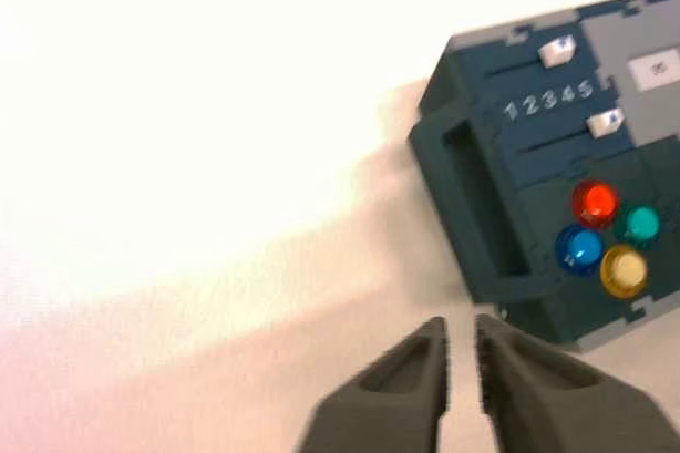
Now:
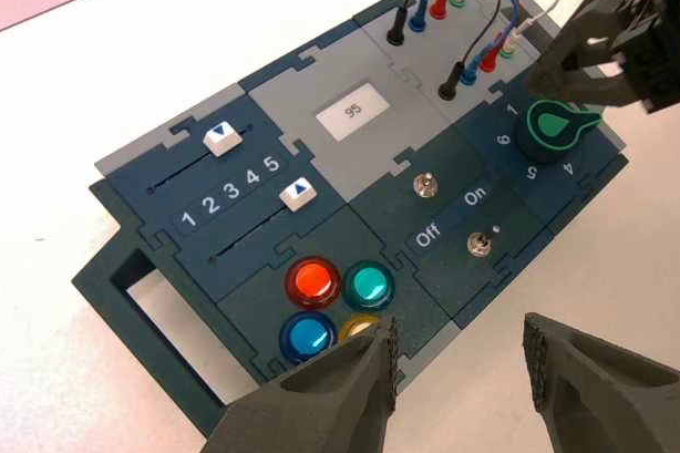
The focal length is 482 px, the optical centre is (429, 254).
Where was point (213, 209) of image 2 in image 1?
[531, 111]
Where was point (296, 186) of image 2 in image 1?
[609, 116]
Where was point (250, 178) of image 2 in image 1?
[565, 96]
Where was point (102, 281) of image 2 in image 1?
[436, 136]
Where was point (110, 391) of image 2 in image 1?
[362, 237]
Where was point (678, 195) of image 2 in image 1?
out of view
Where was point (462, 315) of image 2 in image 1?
out of view
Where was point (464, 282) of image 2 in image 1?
out of view
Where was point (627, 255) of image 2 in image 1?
out of view
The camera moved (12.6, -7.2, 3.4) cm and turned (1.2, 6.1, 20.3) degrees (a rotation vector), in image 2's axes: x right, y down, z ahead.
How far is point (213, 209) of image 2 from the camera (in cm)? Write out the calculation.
In image 1: (531, 111)
Lens distortion: small
Without the rotation = (531, 111) rotated by (-1.2, -6.1, -20.3) degrees = (426, 106)
Parallax in x = 426 - 213 = 213 px
Pixels from centre = 426 - 429 = -3 px
Depth = (focal length * move right - pixels from centre * move ahead) / parallax = (482 * 12.6 - (-3) * 3.4) / 213 = (6073.2 - (-10.2)) / 213 = 6083.4 / 213 = 28.6 cm
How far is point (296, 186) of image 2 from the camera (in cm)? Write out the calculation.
In image 1: (609, 116)
Lens distortion: small
Without the rotation = (609, 116) rotated by (-1.2, -6.1, -20.3) degrees = (498, 87)
Parallax in x = 498 - 296 = 202 px
Pixels from centre = 498 - 429 = 69 px
Depth = (focal length * move right - pixels from centre * move ahead) / parallax = (482 * 12.6 - 69 * 3.4) / 202 = (6073.2 - 234.6) / 202 = 5838.6 / 202 = 28.9 cm
